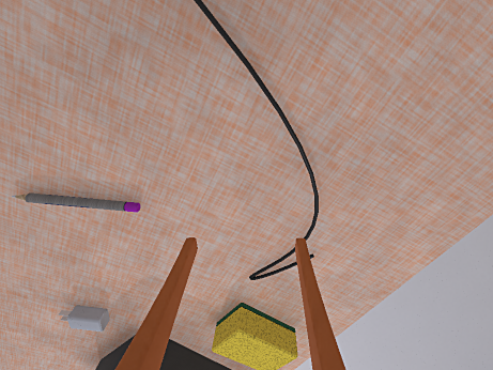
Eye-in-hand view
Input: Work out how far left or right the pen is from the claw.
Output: left by 18.5 cm
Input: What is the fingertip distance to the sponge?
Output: 25.0 cm
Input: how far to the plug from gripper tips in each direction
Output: left by 24.0 cm; down by 23.6 cm; forward by 9.9 cm
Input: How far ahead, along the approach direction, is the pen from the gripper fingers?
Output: 10.4 cm
